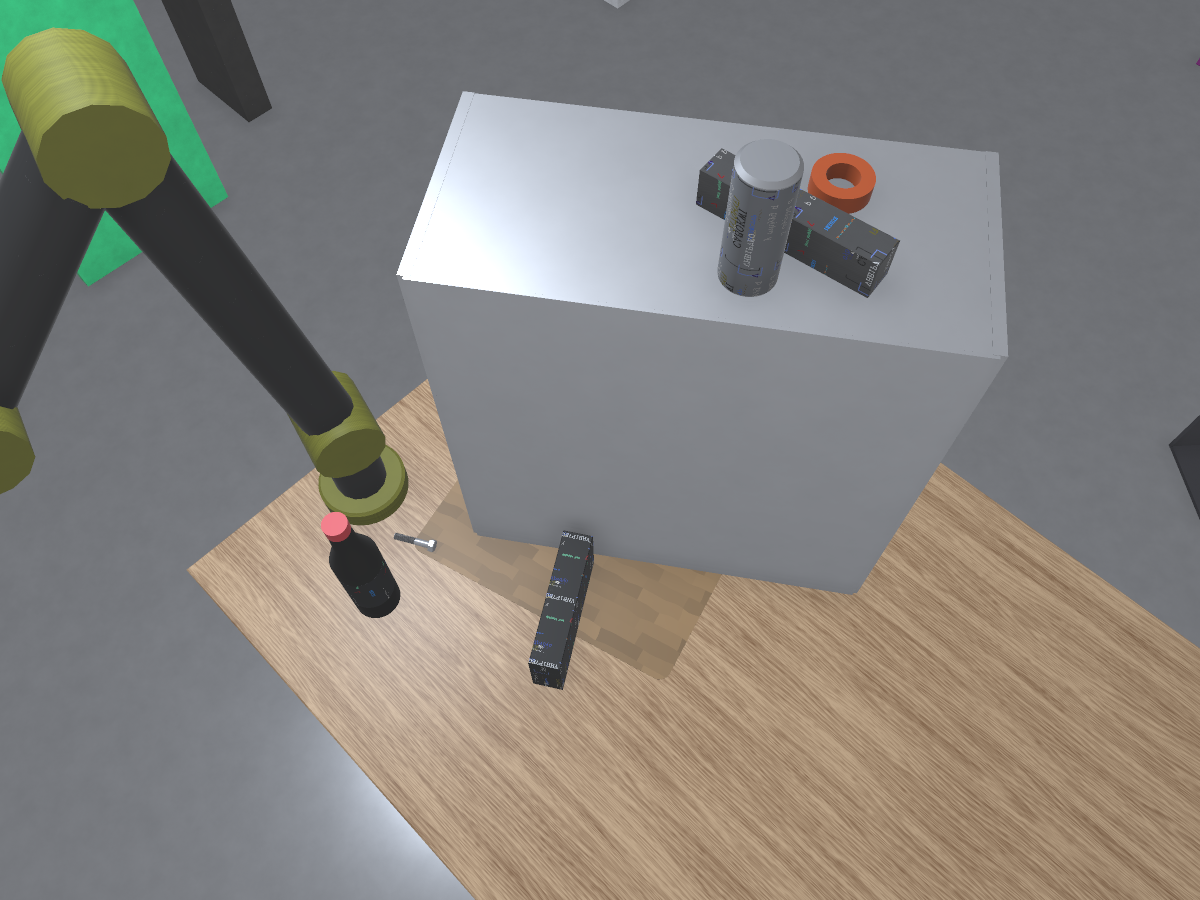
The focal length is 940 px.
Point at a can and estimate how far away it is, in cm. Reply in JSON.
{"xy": [759, 216], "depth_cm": 72.4}
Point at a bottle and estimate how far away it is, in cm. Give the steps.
Pixel: (360, 567)
Opposite edges: (336, 576), (379, 552)
Apparent size = sqrt((379 - 336)^2 + (576 - 552)^2) = 49 px
Physical size ≈ 5.8 cm
Depth = focal length * physical size / apparent size = 940 * 5.8 / 49 = 111.3 cm
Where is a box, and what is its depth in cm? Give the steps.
Pixel: (562, 610)
Opposite edges: (543, 685), (580, 534)
Apparent size = sqrt((580 - 543)^2 + (685 - 534)^2) = 155 px
Physical size ≈ 19.4 cm
Depth = focal length * physical size / apparent size = 940 * 19.4 / 155 = 117.7 cm
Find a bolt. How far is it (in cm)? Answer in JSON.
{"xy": [417, 541], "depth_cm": 128.4}
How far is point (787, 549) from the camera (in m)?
1.167
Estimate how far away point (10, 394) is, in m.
0.758
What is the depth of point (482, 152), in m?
0.902
